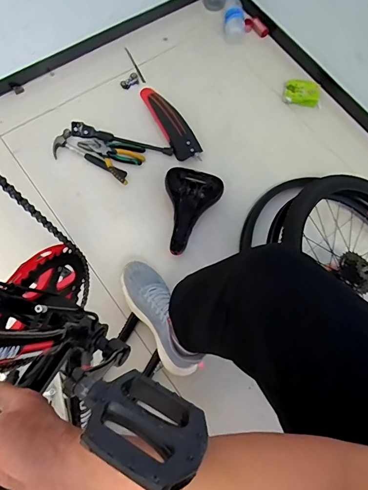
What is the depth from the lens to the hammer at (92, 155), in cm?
101.0
